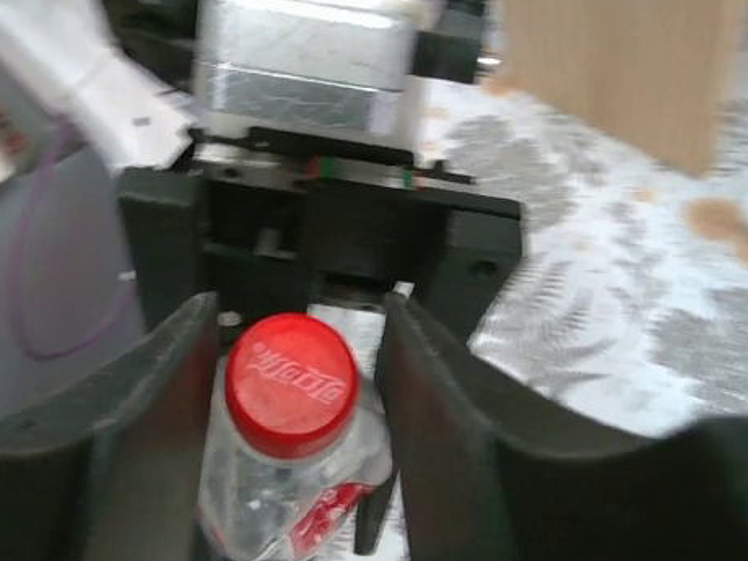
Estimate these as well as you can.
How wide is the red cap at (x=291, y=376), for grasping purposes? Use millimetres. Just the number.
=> 29
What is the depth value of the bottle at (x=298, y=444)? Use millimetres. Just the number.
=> 135
